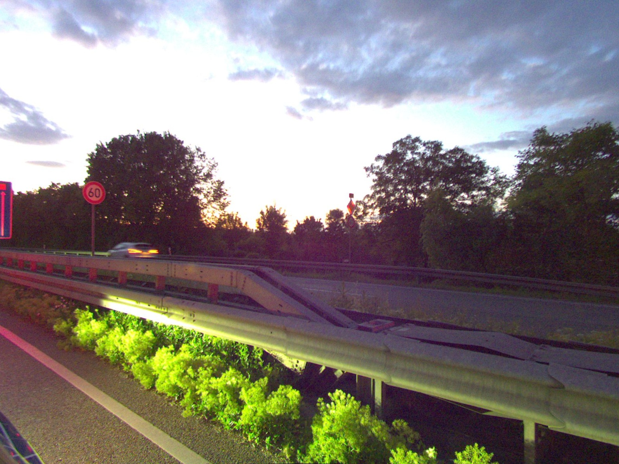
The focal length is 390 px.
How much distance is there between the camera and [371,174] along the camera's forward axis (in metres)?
35.1

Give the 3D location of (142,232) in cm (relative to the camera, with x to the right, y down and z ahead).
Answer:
(-1600, 8, 3682)

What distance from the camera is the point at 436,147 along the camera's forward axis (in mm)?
33282

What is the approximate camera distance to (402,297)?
11.6 meters

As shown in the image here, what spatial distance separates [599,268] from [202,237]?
2912cm

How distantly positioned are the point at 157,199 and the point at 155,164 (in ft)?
10.5

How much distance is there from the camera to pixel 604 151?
14.4m

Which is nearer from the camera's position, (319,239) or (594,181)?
(594,181)

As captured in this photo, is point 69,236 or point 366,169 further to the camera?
point 69,236

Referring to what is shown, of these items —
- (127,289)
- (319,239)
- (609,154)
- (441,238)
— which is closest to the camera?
(127,289)

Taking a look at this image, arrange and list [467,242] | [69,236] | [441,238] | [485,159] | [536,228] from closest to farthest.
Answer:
[536,228] < [467,242] < [441,238] < [485,159] < [69,236]

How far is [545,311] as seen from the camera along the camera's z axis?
9684 mm

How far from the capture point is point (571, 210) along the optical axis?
49.3ft

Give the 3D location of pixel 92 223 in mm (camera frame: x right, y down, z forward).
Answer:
(-23694, -927, 41846)

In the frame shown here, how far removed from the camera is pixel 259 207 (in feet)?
142

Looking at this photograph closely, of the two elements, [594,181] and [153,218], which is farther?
[153,218]

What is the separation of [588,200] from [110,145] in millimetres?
38462

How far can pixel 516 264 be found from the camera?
16531 mm

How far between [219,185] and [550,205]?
88.2ft

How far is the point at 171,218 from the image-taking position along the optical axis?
106 ft

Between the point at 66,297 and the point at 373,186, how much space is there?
99.3ft

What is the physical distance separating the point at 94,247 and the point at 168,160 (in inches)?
648

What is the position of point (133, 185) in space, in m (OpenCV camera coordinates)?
(-16.21, -4.21, 35.29)
